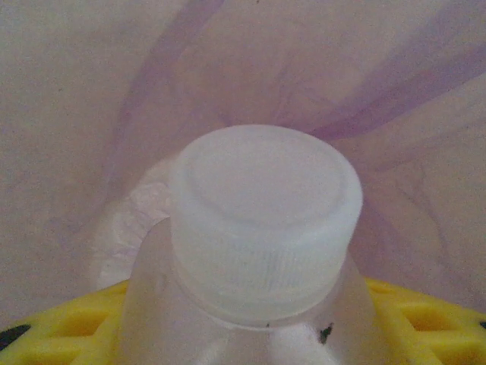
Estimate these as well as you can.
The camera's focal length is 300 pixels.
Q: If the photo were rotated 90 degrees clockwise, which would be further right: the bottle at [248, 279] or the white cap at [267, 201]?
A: the white cap
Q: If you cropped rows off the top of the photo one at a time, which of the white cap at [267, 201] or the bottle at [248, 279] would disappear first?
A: the white cap
